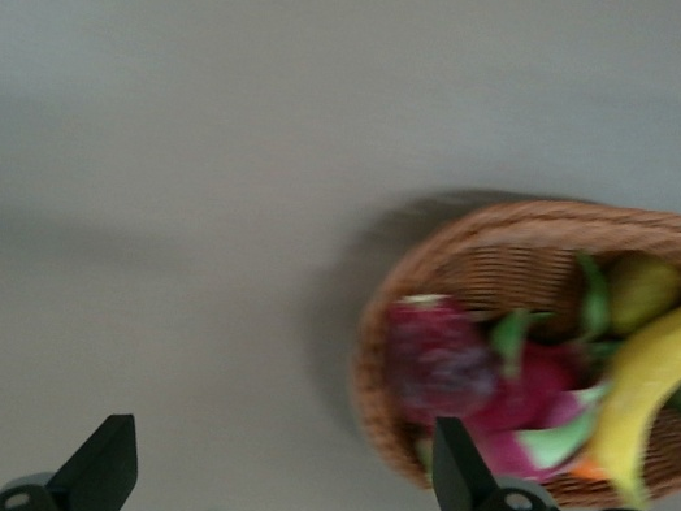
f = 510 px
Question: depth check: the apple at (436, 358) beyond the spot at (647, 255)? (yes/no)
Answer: No

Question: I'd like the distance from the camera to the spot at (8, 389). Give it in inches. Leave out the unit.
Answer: 15.2

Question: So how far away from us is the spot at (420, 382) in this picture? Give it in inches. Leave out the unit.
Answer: 13.3

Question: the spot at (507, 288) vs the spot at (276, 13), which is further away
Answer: spot at (507, 288)

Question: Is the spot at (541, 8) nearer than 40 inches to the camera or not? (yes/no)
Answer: Yes

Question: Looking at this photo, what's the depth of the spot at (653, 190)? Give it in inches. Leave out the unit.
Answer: 16.9

